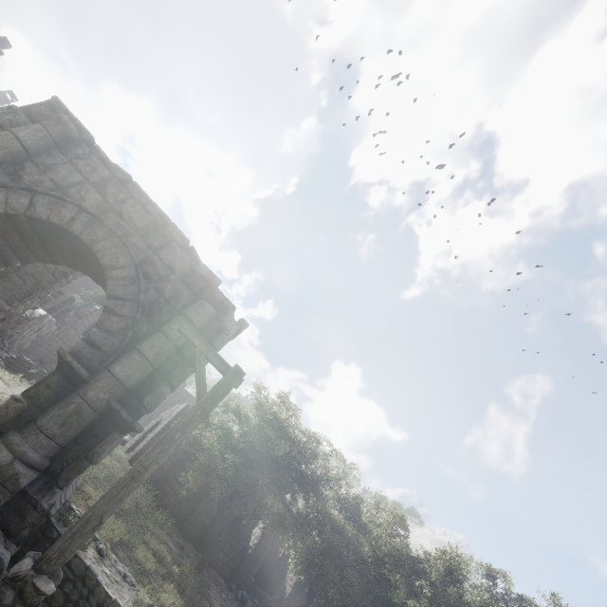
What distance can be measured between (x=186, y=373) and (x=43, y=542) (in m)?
3.65

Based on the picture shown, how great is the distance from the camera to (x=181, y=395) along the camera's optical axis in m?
55.2

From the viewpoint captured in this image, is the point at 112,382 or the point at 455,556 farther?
the point at 455,556

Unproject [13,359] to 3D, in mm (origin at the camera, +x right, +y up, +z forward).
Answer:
(-13455, -2621, 14094)

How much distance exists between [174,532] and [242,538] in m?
6.86

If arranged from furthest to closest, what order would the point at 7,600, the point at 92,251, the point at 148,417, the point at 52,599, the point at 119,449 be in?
the point at 148,417 > the point at 119,449 > the point at 92,251 > the point at 52,599 > the point at 7,600

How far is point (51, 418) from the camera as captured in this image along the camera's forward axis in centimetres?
557

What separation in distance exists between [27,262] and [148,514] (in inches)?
502

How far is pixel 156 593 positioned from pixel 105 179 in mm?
11871

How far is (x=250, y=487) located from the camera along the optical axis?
14.9 m

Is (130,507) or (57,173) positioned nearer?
(57,173)

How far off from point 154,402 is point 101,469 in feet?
37.5

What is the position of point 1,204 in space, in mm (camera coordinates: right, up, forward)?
(-6458, 2119, 6488)

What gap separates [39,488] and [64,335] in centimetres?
2622

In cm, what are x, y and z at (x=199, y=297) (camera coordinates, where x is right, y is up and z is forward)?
(-269, 16, 785)

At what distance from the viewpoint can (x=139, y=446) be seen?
24688 millimetres

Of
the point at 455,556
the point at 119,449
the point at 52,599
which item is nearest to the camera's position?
the point at 52,599

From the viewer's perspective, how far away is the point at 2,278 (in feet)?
48.2

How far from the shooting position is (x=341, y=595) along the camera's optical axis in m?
12.4

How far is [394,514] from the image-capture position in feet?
43.9

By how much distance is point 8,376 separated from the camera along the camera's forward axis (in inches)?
495

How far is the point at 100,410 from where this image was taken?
6012 mm

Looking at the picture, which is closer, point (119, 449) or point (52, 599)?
point (52, 599)
